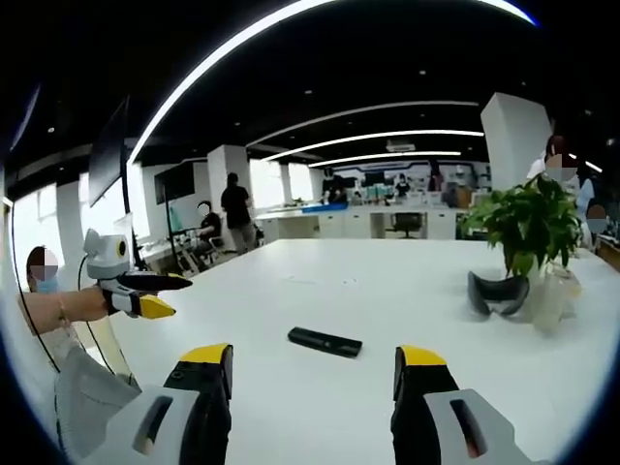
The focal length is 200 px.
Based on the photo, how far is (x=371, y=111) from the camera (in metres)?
2.87

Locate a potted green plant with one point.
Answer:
(523, 221)

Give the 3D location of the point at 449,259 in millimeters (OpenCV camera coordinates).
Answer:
(547, 46, 677)

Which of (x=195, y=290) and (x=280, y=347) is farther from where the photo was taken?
(x=195, y=290)

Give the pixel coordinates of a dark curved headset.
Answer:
(499,294)

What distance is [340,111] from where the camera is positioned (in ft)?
9.43

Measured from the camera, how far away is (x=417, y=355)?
0.287 ft

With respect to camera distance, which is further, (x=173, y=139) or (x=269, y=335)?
(x=173, y=139)

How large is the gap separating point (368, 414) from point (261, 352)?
0.775 feet

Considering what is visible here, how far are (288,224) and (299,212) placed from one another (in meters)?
0.25

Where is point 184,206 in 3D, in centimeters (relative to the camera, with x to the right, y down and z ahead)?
(-240.1, -77.5, 331.5)

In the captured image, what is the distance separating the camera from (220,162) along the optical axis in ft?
10.79

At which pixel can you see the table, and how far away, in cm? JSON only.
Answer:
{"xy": [387, 281], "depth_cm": 59.4}

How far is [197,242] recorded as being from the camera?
2107mm

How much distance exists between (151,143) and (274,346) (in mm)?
3974

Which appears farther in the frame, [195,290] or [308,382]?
[195,290]

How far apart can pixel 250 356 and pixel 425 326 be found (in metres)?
0.36

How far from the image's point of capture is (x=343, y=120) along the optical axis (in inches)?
127.39

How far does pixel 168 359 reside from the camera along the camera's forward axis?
311mm

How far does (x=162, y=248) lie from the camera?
1771 millimetres

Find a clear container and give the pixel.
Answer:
(550, 300)
